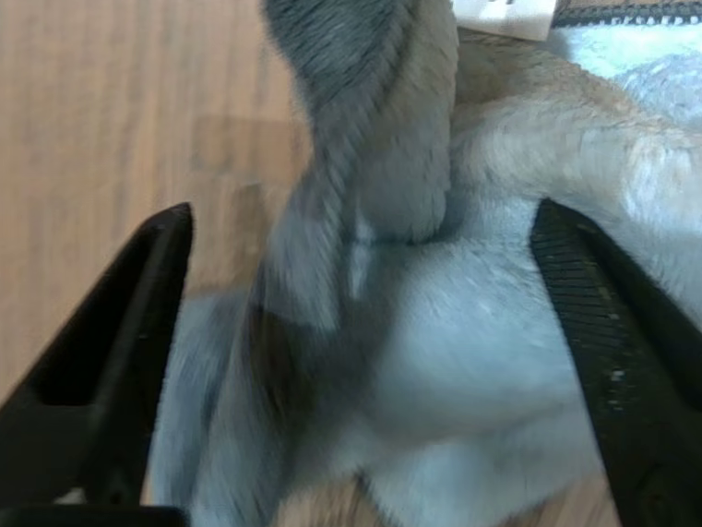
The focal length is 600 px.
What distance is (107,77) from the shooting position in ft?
0.567

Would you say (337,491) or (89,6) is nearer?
(89,6)

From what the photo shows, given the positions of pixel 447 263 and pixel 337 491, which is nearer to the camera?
pixel 447 263

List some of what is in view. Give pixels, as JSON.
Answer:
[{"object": "cloth", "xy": [463, 329]}]

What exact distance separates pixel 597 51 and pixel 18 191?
182mm

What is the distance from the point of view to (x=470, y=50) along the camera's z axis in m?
0.140

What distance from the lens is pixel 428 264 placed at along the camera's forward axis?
126mm

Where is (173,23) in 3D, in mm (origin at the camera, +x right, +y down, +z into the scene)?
(-51, -68, 163)

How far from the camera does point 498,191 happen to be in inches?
4.76

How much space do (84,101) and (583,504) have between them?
0.663 ft

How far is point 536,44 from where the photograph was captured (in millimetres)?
143

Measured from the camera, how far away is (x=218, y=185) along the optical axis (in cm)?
17.9

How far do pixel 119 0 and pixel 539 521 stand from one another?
0.208 meters

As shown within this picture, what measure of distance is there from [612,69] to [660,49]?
1.1 cm

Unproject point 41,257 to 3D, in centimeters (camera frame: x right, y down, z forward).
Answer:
(-11.1, -0.2, 20.4)

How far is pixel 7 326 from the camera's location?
220 millimetres

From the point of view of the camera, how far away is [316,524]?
221 mm
